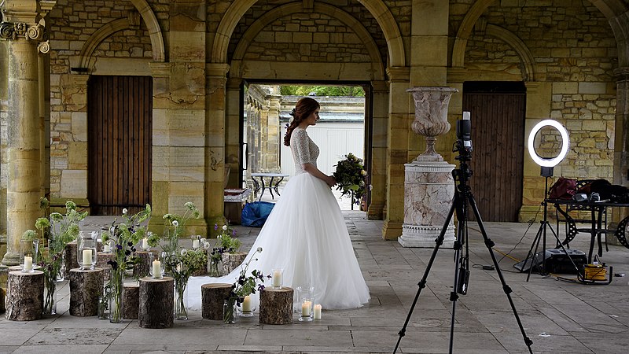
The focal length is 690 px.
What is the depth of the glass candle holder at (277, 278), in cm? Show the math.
Opposite edges: (276, 268), (277, 288)
Physical size ≈ 14.0 cm
Size in pixels = √((277 − 276)² + (288 − 268)²) = 20 px
Depth = focal length × physical size ÷ size in pixels = 690 × 14.0 ÷ 20 = 483.0 cm
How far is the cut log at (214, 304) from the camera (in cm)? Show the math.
Opposite edges: (216, 283), (216, 320)
Physical size ≈ 26.5 cm
Size in pixels = 320 − 283 = 37 px
Depth = focal length × physical size ÷ size in pixels = 690 × 26.5 ÷ 37 = 494.2 cm
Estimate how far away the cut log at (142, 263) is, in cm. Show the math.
Opposite edges: (143, 250), (138, 279)
Physical size ≈ 25.8 cm
Size in pixels = √((143 − 138)² + (279 − 250)²) = 29 px
Depth = focal length × physical size ÷ size in pixels = 690 × 25.8 ÷ 29 = 613.9 cm
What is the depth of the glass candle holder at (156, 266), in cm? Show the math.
Opposite edges: (156, 251), (157, 278)
Physical size ≈ 18.6 cm
Size in pixels = √((157 − 156)² + (278 − 251)²) = 27 px
Depth = focal length × physical size ÷ size in pixels = 690 × 18.6 ÷ 27 = 475.3 cm
